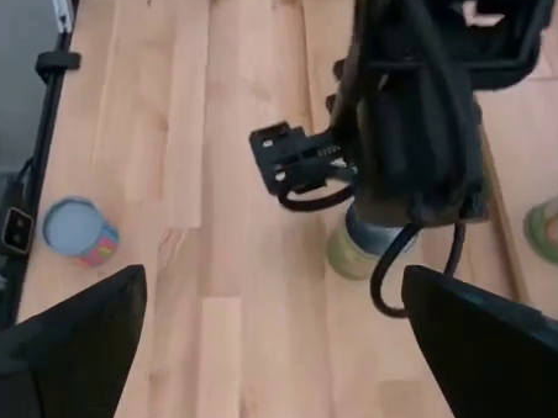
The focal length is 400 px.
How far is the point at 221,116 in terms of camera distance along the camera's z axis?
0.516 metres

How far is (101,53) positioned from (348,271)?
0.444 m

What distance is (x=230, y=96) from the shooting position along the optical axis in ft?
1.733

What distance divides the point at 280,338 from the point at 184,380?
4.19 inches

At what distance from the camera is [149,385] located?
1.298 feet

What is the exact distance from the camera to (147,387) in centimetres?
39.5

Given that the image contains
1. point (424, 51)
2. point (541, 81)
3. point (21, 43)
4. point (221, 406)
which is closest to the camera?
point (424, 51)

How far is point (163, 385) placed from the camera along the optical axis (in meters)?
0.396

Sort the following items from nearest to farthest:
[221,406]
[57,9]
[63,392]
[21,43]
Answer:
[63,392] < [221,406] < [57,9] < [21,43]

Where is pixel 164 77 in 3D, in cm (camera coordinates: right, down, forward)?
(-15.5, -17.9, 53.6)

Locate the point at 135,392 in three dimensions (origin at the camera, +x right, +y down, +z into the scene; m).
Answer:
(-0.145, 0.186, 0.393)

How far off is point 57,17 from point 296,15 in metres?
0.345

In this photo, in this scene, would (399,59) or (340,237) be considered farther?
(340,237)

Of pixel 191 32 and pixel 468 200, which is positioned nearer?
pixel 468 200

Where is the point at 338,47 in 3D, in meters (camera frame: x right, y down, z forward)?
(0.081, -0.223, 0.567)

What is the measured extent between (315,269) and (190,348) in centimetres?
15.7

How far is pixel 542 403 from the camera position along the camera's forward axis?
68 millimetres

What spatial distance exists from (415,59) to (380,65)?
0.015 m

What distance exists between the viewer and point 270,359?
411mm

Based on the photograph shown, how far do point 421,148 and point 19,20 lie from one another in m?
1.984

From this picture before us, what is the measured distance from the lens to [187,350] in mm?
409

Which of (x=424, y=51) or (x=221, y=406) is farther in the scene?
(x=221, y=406)

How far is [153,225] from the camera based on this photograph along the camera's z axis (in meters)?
0.457
